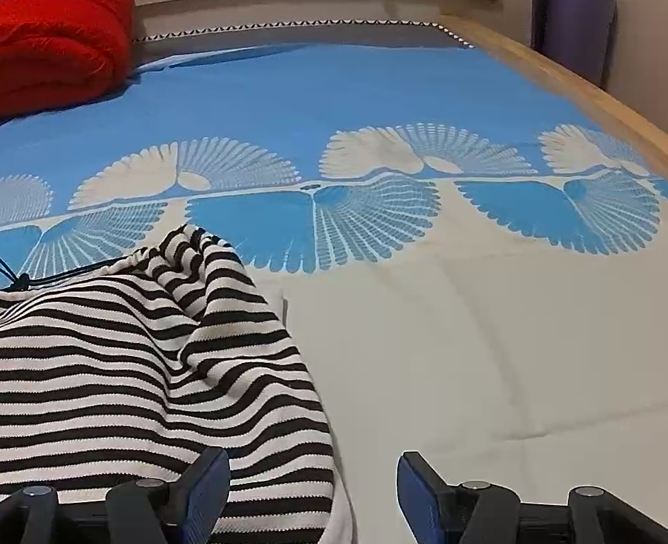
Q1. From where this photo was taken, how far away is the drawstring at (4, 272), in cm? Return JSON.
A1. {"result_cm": 44.5}

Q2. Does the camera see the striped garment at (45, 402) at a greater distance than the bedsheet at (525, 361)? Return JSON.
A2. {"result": false}

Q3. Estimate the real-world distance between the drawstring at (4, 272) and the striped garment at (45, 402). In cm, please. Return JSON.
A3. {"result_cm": 25.9}

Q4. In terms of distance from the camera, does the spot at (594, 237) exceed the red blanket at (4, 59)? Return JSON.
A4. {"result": false}

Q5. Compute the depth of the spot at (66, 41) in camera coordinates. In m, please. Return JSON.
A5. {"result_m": 0.774}

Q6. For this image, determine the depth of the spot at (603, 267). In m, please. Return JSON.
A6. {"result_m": 0.443}

